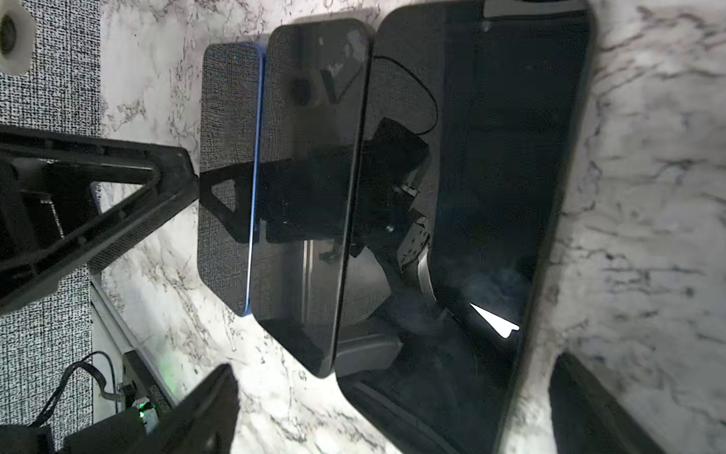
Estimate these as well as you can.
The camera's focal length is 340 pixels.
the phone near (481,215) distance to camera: 9.9cm
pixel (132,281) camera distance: 39.2cm
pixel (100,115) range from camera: 44.4cm
